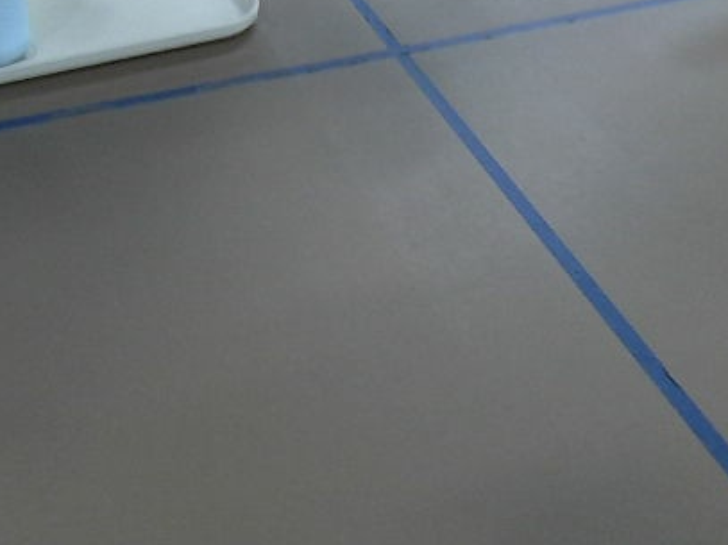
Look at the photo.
- What's the depth of the point at column 655, row 429 in this frame? Tell me briefly.
- Estimated at 35.4 cm.
- How long would a straight line from the point at column 532, row 499 to the point at column 662, row 449 be? Tell me briefly.
- roughly 6.3 cm
- For the log: distance between the point at column 208, row 254 and the point at column 328, row 102? Tell me briefly.
- Just about 15.1 cm.
- Is the point at column 328, row 102 nearer the camera than the point at column 553, row 452, or is it the reverse? Tell me briefly.
- The point at column 553, row 452 is closer to the camera.
